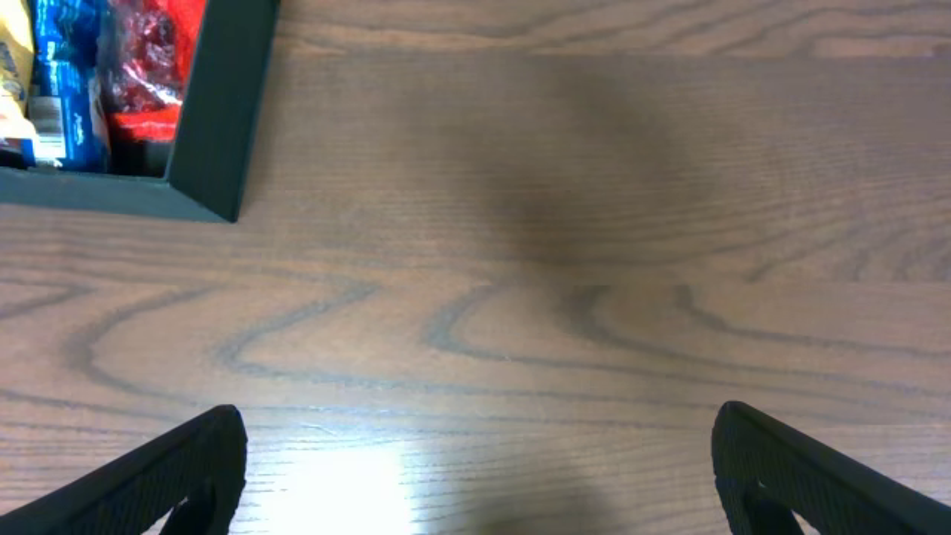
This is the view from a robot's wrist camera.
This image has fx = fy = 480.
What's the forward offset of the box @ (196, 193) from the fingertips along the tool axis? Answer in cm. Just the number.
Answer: 20.2
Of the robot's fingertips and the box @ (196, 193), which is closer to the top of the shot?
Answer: the box @ (196, 193)
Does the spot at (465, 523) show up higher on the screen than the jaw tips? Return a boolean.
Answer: false
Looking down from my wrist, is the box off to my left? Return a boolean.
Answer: true
